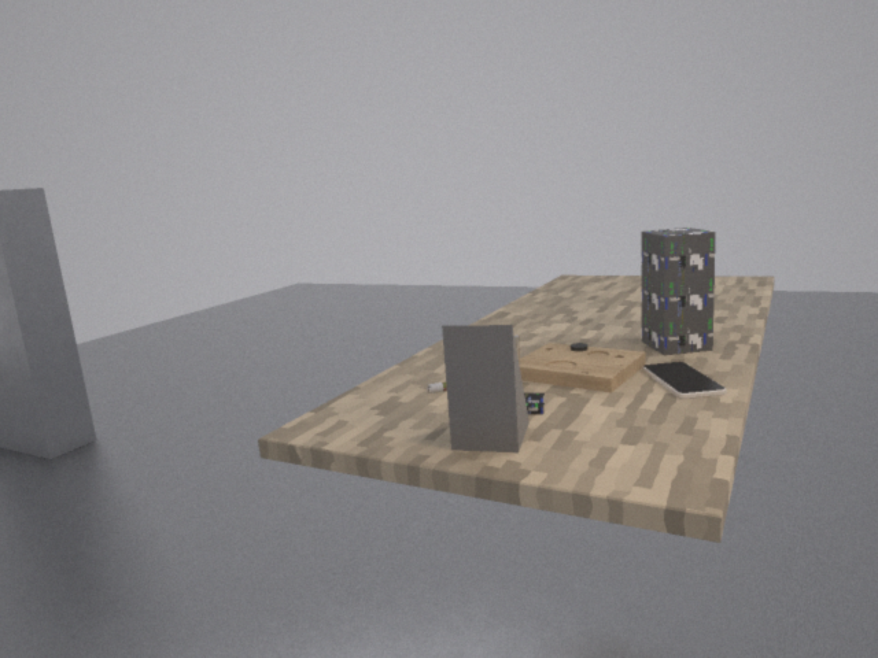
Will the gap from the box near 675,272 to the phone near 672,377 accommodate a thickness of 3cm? Yes.
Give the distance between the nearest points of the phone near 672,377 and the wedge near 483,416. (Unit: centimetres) 23
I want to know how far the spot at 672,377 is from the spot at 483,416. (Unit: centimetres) 36
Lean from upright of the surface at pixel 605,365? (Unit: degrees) 89
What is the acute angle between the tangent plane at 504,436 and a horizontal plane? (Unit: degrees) 90
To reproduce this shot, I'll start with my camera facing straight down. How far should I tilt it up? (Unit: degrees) 77
